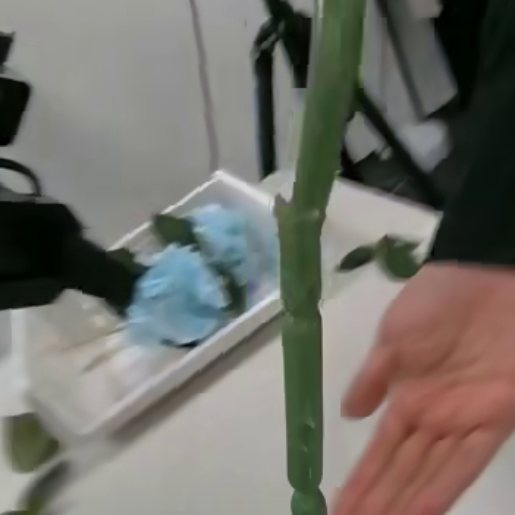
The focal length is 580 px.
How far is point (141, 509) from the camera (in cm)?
58.6
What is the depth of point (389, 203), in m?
0.850
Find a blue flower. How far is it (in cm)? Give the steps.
Position in the image: (178, 294)
Edge pixels: (177, 247), (177, 345)
Apparent size = 345 - 247 = 98 px
True size: about 12.5 cm
Distance from the camera = focal length * true size / apparent size = 580 * 12.5 / 98 = 74.0 cm
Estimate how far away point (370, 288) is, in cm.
70.9
